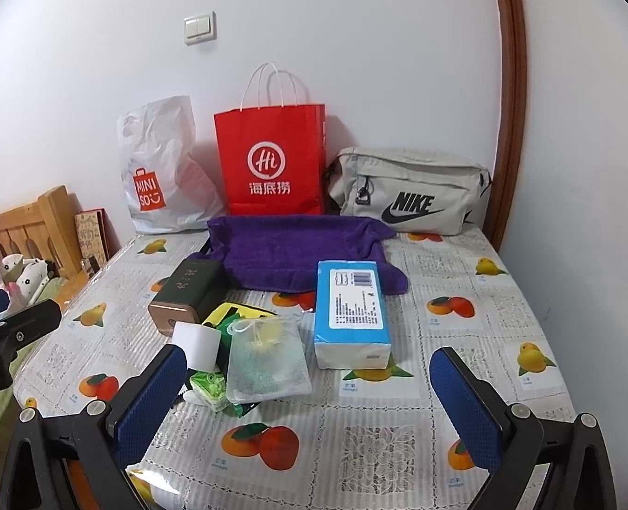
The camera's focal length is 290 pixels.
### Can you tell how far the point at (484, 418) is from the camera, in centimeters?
6.2

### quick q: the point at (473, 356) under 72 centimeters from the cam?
yes

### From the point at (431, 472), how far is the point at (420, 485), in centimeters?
1.9

